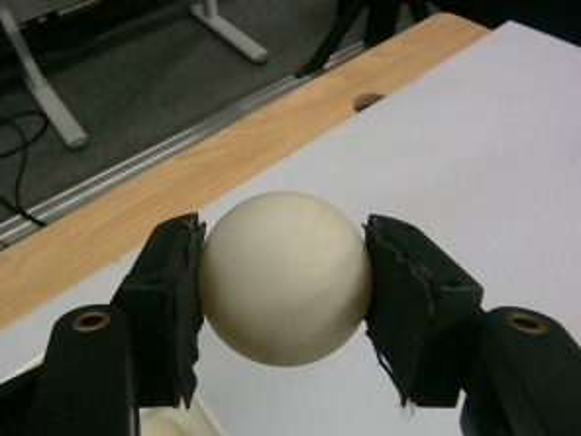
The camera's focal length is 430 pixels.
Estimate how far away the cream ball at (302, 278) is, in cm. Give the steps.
True size ≈ 3.7 cm
Opposite edges: (201, 278), (371, 278)
Apparent size = 371 - 201 = 170 px
Depth = focal length × true size / apparent size = 430 × 3.7 / 170 = 9.4 cm
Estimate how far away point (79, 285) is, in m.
0.36
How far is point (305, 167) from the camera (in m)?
0.43
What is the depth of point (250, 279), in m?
0.09
